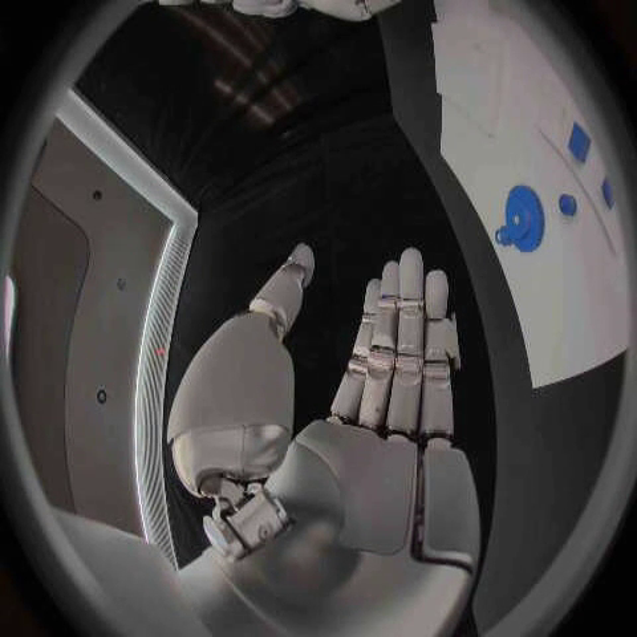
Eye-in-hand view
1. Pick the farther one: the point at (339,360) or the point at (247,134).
the point at (247,134)
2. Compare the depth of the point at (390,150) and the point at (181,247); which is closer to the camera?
the point at (390,150)
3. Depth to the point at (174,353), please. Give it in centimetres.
113.2 centimetres
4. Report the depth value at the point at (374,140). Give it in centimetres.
83.4 centimetres
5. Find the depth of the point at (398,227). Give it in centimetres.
68.2 centimetres
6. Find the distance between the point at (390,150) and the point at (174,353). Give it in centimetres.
183.0 centimetres
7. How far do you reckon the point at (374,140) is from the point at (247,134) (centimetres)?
85.7 centimetres
